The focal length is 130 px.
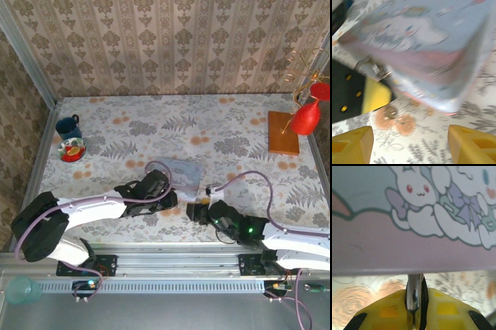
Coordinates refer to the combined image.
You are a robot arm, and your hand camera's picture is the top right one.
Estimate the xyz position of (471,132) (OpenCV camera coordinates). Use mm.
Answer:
(34, 29, 79)

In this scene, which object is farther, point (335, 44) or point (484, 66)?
point (335, 44)

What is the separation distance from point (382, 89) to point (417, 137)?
86 mm

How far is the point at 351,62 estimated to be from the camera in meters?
0.33

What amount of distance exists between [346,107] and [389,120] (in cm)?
10.5

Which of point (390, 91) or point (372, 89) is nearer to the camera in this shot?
point (372, 89)

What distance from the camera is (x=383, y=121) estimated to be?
0.692 ft

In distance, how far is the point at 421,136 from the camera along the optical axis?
0.17 m

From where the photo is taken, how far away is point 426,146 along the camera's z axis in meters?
0.17

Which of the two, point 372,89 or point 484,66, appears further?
point 484,66

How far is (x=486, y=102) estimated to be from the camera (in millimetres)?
161

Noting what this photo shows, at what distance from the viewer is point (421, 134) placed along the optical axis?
17.7 cm

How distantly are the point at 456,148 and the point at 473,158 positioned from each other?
21 millimetres

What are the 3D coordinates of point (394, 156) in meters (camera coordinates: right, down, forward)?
(-0.027, 0.101, 0.178)

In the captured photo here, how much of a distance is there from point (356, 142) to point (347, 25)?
49.0 cm

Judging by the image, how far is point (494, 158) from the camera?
0.06 m

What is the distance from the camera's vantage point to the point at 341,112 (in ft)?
0.36

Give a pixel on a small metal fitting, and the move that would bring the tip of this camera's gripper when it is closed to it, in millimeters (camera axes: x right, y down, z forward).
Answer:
(376,70), offset (-43, -49, 67)
